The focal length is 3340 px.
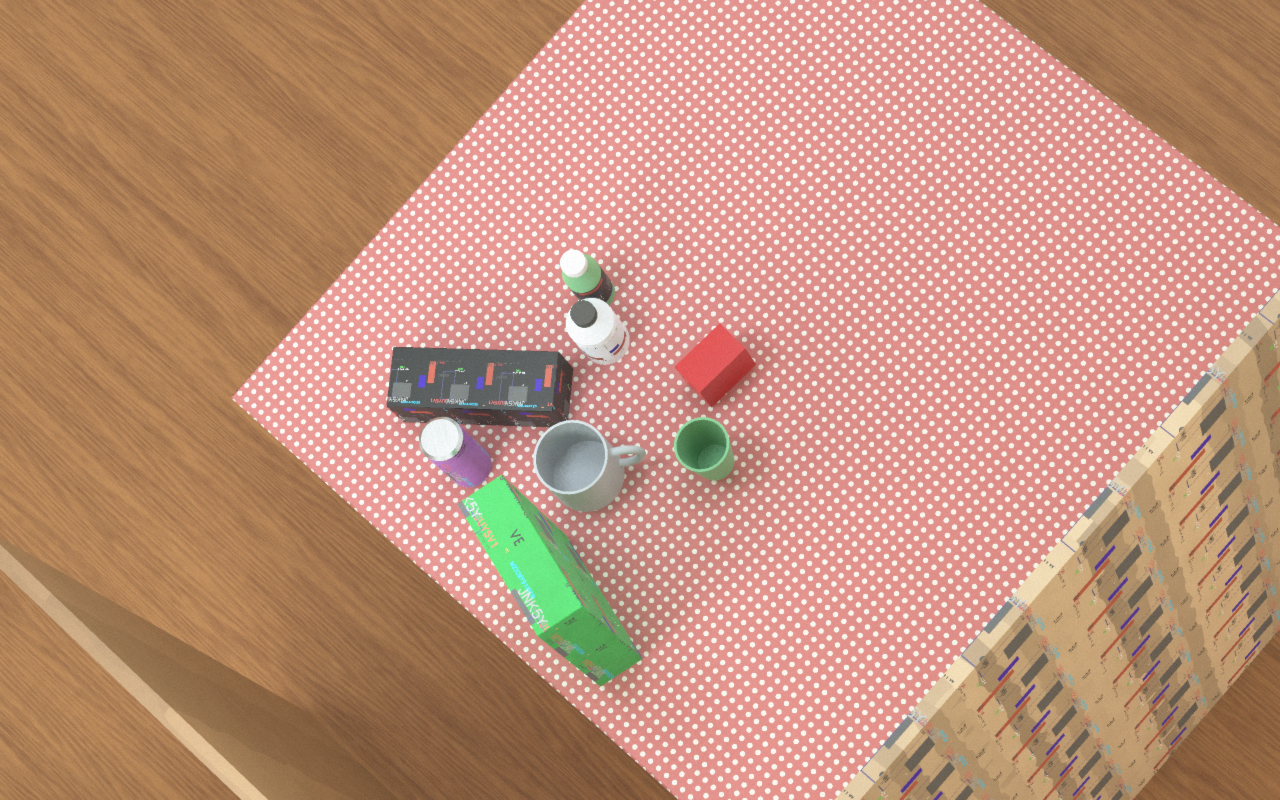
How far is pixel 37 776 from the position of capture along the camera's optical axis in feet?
16.382

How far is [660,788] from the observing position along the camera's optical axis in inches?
188.01

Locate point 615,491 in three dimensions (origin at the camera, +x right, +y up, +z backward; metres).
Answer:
(-0.029, -0.107, -3.923)

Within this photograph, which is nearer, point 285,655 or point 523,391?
point 523,391

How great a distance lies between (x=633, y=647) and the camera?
12.638 ft

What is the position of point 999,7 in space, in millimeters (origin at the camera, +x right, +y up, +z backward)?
(536, 585, -4980)

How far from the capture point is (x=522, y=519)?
3642 mm

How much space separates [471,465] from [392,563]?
1.073 m

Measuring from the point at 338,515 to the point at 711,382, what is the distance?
125.5cm

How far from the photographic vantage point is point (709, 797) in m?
3.813

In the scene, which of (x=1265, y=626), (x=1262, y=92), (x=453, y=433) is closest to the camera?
(x=453, y=433)

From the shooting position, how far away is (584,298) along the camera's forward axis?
3957 millimetres

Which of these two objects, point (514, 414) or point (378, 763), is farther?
point (378, 763)

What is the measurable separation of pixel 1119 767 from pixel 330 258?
1.494 meters

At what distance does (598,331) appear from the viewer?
389.5 cm

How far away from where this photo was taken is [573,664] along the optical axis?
12.310 ft

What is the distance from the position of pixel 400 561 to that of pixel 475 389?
1.067 metres
